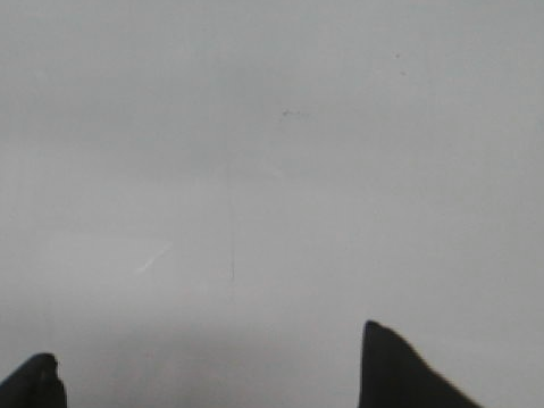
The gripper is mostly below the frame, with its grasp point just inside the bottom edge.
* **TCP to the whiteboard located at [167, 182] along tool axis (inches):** 7.4
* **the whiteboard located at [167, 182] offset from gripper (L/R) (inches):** left by 1.0
